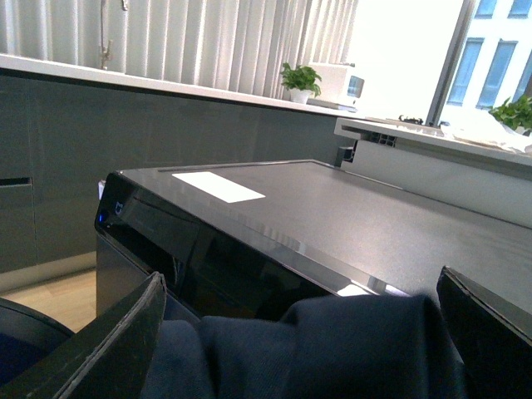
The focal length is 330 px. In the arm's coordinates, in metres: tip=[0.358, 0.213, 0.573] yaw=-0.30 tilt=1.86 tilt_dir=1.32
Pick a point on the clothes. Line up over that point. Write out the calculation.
Clothes: at (332, 348)
Spot straight below the gripper: (269, 380)
Offset right in the picture ≈ 0.017 m
Offset up in the picture ≈ 0.000 m
Picture right, in the arm's axes = (cos(yaw), sin(yaw)) = (cos(-0.30), sin(-0.30)) = (0.955, -0.296)
Picture up, in the arm's axes = (-sin(yaw), cos(yaw)) = (0.296, 0.955)
Move = offset right * picture right + offset up * picture up = 0.017 * (0.955, -0.296) + 0.000 * (0.296, 0.955) = (0.016, -0.005) m
Goal = tip + move = (0.358, 0.213) + (0.016, -0.005) = (0.374, 0.208) m
Length of the move = sqrt(0.016^2 + (-0.005)^2) = 0.017 m
Lined up to begin with (within 0.02 m)? 0.017 < 0.02, so yes
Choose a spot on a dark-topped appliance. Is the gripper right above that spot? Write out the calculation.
Dark-topped appliance: at (349, 208)
Spot straight below the gripper: (269, 380)
Offset right in the picture ≈ 0.136 m
Offset up in the picture ≈ 0.409 m
Picture right, in the arm's axes = (cos(yaw), sin(yaw)) = (cos(-0.30), sin(-0.30)) = (0.955, -0.296)
Picture up, in the arm's axes = (-sin(yaw), cos(yaw)) = (0.296, 0.955)
Move = offset right * picture right + offset up * picture up = 0.136 * (0.955, -0.296) + 0.409 * (0.296, 0.955) = (0.251, 0.350) m
Goal = tip + move = (0.358, 0.213) + (0.251, 0.350) = (0.609, 0.563) m
Length of the move = sqrt(0.251^2 + 0.350^2) = 0.431 m
Lined up (within 0.02 m)? 0.431 >= 0.02, so no
